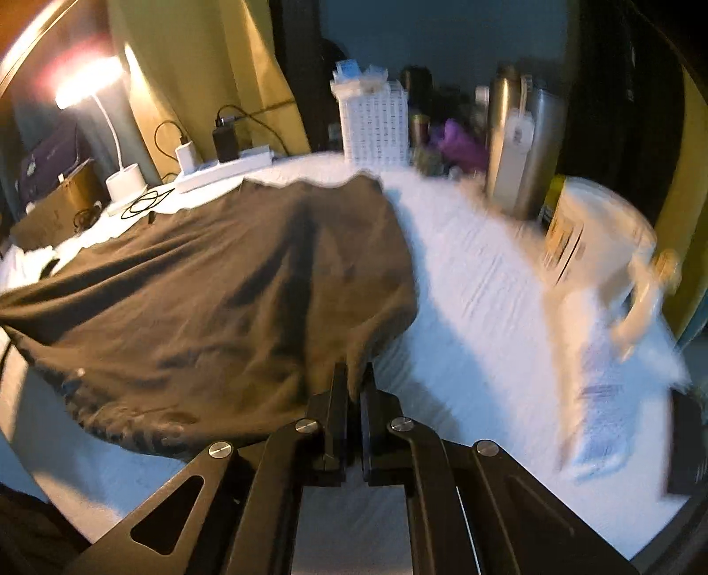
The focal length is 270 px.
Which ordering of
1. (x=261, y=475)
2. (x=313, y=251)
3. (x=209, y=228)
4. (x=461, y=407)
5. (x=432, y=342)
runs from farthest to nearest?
(x=209, y=228) > (x=313, y=251) > (x=432, y=342) > (x=461, y=407) > (x=261, y=475)

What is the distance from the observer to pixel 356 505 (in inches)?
4.08

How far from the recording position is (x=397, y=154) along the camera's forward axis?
1.150 feet

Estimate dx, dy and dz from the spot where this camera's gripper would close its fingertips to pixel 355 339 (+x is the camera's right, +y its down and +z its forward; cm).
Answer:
(0.0, -1.5, 2.7)

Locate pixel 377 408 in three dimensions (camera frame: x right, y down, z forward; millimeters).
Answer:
(8, 36, 87)

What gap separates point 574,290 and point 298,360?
0.194 meters

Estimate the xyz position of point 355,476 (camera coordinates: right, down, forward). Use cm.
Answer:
(0.1, 8.5, 11.4)

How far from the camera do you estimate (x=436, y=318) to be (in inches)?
6.99

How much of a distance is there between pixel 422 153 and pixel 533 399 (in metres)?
0.329

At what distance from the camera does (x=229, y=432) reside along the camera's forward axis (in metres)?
0.116

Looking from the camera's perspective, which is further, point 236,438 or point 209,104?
point 209,104

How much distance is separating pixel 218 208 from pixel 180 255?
0.321 feet

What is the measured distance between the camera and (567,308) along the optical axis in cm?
14.9

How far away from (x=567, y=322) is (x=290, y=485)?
19.1cm

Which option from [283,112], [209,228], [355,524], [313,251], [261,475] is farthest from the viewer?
[283,112]

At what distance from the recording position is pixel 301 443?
0.068m

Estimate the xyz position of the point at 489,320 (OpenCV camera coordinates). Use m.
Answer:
(0.095, 0.012, 0.173)

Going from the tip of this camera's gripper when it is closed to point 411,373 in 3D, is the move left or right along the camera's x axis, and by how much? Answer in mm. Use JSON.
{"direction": "right", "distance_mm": 32}

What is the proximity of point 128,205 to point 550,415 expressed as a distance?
2.318ft

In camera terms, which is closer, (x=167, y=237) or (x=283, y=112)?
(x=167, y=237)

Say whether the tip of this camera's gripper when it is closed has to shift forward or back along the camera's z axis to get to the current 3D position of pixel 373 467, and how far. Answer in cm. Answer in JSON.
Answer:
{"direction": "back", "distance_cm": 6.7}

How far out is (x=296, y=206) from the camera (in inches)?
9.96

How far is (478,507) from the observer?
0.163 ft

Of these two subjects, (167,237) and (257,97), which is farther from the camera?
(257,97)

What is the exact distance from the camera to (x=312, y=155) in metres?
0.441

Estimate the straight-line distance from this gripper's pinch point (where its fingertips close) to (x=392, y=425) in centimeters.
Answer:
5.5

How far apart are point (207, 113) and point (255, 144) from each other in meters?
0.122
